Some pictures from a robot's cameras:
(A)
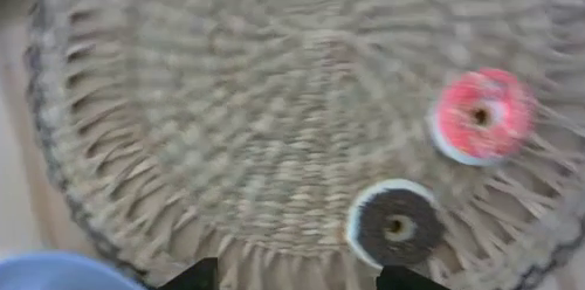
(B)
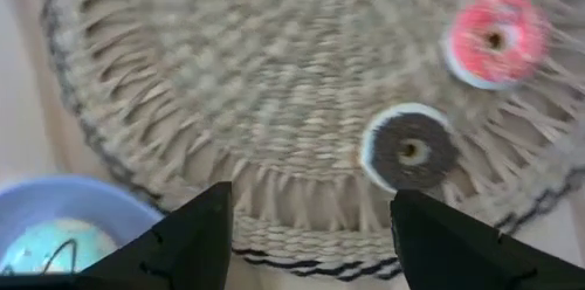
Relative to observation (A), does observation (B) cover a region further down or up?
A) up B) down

B) down

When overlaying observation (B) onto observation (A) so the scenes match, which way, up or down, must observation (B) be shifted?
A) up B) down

B) down

